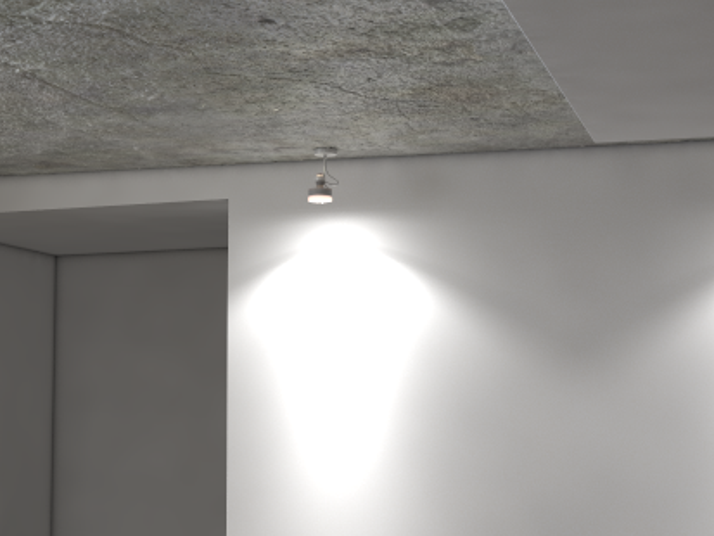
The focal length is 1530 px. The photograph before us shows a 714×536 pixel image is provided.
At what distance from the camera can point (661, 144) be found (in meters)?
4.71

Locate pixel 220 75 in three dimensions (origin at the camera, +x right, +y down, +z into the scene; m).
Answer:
(-0.33, -0.47, 3.71)

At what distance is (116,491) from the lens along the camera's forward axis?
6.52 metres

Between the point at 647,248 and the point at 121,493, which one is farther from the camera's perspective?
the point at 121,493

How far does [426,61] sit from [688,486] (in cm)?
172

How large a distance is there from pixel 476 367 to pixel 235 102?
1257 mm

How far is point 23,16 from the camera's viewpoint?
10.3ft

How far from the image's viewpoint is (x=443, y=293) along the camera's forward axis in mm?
4840

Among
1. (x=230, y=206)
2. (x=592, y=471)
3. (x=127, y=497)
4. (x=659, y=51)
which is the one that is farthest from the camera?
(x=127, y=497)

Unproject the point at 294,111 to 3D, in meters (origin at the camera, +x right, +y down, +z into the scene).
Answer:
(-0.17, -0.43, 4.17)

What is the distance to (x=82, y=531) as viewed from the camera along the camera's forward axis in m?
6.54

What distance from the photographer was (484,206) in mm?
4832

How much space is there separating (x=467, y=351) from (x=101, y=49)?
71.5 inches

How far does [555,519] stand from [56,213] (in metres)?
2.01

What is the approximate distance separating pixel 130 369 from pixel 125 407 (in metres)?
0.16

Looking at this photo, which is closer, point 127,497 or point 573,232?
point 573,232

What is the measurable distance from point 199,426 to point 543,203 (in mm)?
2250

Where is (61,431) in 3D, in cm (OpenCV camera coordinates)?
(-129, 71, 661)

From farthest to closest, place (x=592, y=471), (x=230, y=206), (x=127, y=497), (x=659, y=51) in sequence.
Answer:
(x=127, y=497), (x=230, y=206), (x=592, y=471), (x=659, y=51)

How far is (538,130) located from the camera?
14.7 ft

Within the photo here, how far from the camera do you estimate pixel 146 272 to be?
259 inches

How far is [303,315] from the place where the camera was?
4.95 meters

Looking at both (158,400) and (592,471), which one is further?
(158,400)
